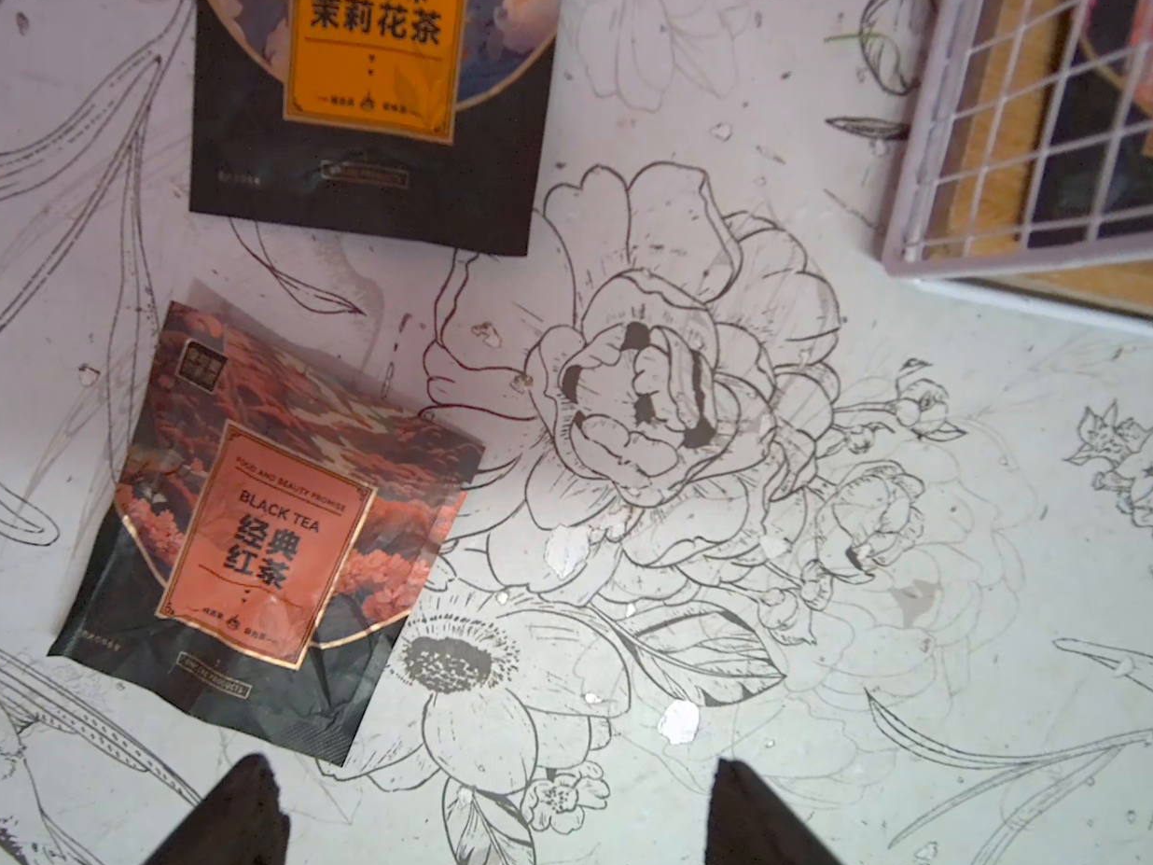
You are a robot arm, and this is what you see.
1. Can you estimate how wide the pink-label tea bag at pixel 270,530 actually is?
About 75 millimeters.
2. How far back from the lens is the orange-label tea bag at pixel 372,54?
About 136 millimeters.
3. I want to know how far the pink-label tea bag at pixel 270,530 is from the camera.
About 150 millimeters.
